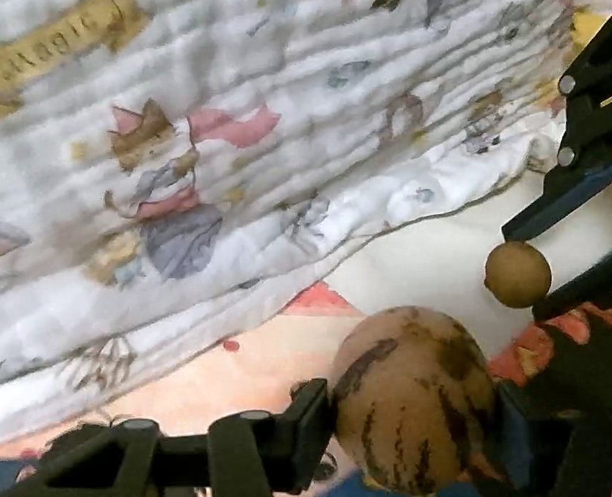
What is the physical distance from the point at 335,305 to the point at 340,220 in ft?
0.148

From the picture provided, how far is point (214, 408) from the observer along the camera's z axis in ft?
0.720

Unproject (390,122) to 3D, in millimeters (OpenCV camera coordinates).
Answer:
(43, -66, 271)

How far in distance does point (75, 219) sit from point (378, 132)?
0.512ft

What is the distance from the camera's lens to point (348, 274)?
27.9 centimetres

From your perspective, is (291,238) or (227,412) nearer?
(227,412)

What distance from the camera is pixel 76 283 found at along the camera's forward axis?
194mm

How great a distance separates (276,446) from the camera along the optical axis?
109mm

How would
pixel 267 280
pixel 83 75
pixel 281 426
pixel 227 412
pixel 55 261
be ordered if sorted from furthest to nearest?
pixel 267 280
pixel 227 412
pixel 55 261
pixel 83 75
pixel 281 426

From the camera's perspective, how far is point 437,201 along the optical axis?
0.298 m

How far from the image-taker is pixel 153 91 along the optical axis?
18.4cm

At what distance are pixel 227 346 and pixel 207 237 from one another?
5.3cm

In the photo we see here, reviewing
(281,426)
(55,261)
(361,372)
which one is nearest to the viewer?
(281,426)

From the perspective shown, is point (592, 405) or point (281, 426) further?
point (592, 405)

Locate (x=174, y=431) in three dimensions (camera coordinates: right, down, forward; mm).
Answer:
(-57, 75, 211)

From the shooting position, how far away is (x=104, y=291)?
203mm

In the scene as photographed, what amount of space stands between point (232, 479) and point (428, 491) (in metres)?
0.074

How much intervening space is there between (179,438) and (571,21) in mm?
372

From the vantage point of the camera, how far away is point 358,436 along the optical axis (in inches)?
5.29

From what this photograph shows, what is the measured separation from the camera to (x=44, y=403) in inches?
7.75

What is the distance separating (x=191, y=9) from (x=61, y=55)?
0.051 metres

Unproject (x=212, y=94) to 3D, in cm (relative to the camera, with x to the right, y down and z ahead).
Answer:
(-3.8, -5.9, 20.0)
